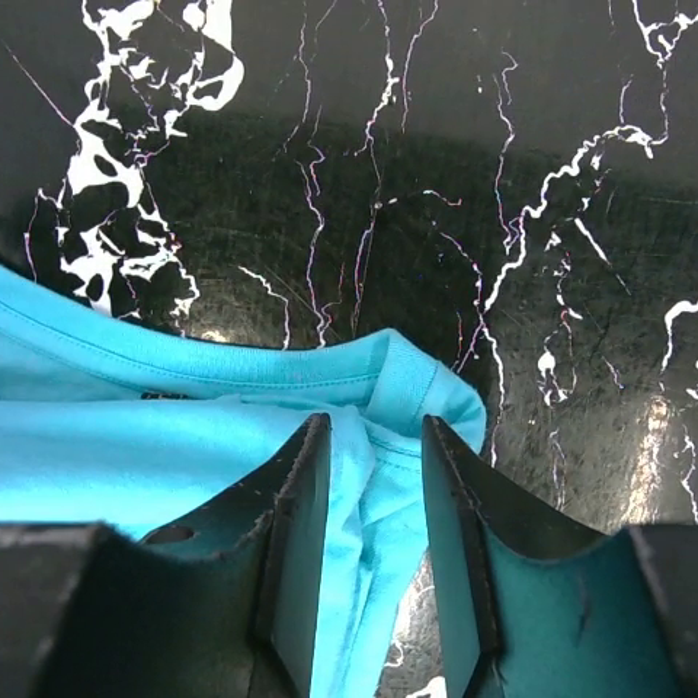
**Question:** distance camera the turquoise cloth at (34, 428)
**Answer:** The turquoise cloth at (34, 428) appears at a camera distance of 18.0 cm.

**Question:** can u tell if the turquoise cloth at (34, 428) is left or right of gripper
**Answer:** Relative to the end effector, the turquoise cloth at (34, 428) falls on the left.

